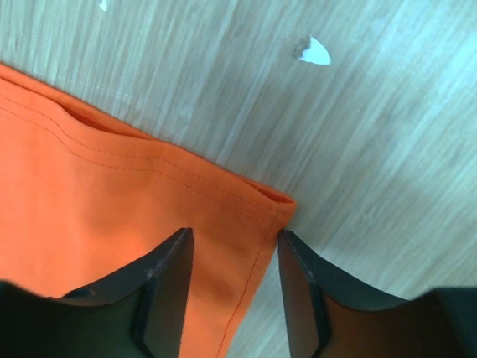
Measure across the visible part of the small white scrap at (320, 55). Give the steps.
True span: about 1.1 cm
Endpoints: (305, 48), (330, 61)
Span in pixels = sqrt((330 - 305)^2 + (61 - 48)^2) = 28 px
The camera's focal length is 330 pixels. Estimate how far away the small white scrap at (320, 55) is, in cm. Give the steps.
Depth = focal length * true span / span in pixels = 330 * 1.1 / 28 = 13.0 cm
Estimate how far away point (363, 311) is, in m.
0.05
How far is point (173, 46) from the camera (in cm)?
13.6
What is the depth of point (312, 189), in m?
0.14
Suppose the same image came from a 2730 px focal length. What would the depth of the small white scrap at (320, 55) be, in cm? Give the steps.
Depth = focal length * true span / span in pixels = 2730 * 1.1 / 28 = 107.3 cm
